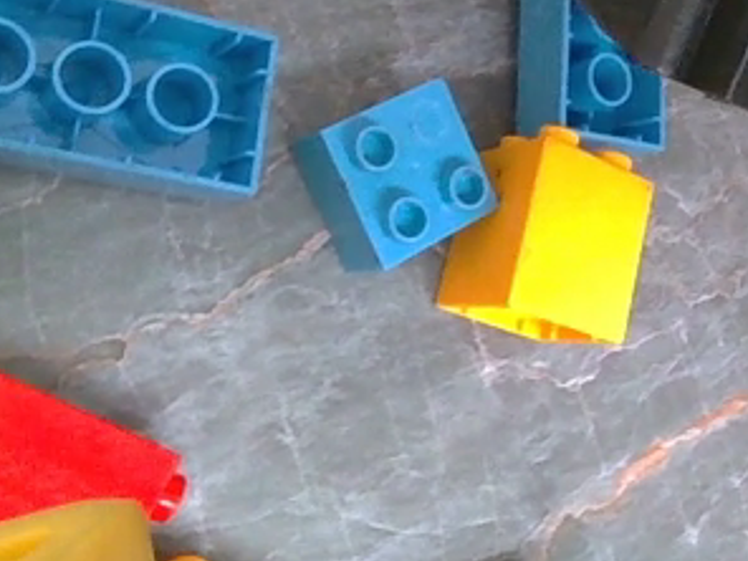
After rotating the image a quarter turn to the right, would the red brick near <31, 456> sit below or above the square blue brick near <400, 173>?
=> above
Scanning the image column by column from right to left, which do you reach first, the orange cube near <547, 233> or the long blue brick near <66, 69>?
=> the orange cube
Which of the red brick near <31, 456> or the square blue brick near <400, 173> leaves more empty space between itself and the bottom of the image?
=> the square blue brick
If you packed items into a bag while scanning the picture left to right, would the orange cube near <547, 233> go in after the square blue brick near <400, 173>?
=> yes
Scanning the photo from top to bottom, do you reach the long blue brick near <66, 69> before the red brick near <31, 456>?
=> yes
